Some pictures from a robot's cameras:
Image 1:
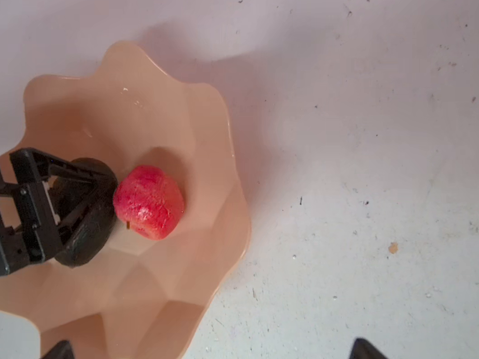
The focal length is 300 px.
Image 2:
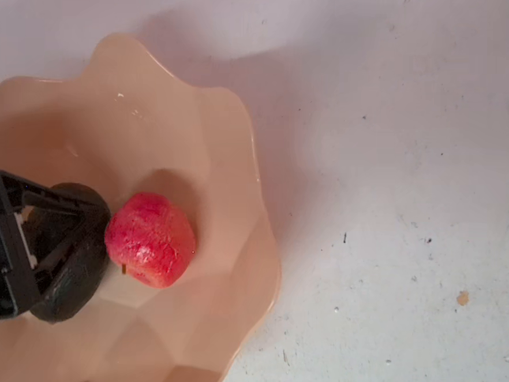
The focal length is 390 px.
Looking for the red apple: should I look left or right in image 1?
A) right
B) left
B)

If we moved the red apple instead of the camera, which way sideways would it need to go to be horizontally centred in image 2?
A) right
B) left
A)

